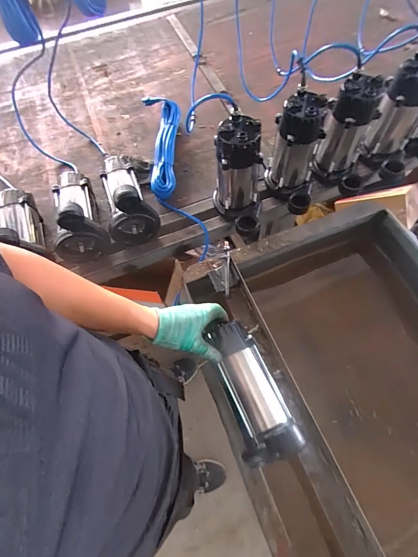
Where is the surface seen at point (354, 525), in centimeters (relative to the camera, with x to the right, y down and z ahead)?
(24.6, 41.8, 49.7)

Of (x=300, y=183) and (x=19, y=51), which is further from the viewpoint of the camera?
(x=19, y=51)

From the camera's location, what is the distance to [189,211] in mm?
780

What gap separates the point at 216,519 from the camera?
1.147m

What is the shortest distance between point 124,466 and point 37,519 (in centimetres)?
11.3

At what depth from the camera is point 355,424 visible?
0.706m

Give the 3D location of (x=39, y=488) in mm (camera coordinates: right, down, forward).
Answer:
(-114, 142, 199)

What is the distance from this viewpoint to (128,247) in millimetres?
733

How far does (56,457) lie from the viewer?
0.219 meters

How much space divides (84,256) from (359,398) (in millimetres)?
763

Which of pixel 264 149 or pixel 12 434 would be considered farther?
pixel 264 149

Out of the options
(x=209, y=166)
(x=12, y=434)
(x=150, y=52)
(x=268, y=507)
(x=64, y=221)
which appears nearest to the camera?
(x=12, y=434)

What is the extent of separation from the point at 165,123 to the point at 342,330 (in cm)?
76.0

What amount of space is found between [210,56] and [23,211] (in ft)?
2.696

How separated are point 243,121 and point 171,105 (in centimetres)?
41.2

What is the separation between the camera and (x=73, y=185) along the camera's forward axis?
0.728 m

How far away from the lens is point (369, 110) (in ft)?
1.992

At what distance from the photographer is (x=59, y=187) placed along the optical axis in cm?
72.7

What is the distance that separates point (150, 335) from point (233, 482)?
1070 mm

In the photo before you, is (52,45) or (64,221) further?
(52,45)

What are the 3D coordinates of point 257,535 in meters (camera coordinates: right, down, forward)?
(0.182, 0.966, 1.102)

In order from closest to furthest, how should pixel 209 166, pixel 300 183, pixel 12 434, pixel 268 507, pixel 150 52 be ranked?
pixel 12 434
pixel 268 507
pixel 300 183
pixel 209 166
pixel 150 52

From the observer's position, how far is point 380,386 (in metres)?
0.727
